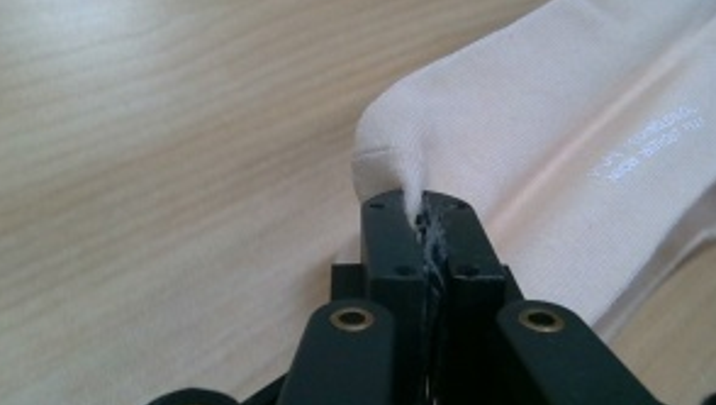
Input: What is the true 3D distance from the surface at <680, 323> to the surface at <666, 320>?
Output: 0.005 m
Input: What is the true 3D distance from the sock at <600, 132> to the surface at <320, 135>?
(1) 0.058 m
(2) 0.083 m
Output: (2)
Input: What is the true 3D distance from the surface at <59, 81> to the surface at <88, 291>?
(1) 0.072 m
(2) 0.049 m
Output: (1)
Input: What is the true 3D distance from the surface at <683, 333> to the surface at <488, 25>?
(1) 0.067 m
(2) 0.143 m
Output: (2)
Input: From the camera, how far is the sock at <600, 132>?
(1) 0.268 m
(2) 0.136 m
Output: (2)
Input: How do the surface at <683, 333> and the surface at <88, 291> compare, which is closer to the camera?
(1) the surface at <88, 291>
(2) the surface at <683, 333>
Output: (1)
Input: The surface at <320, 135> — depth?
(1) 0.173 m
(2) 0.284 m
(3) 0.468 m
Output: (1)
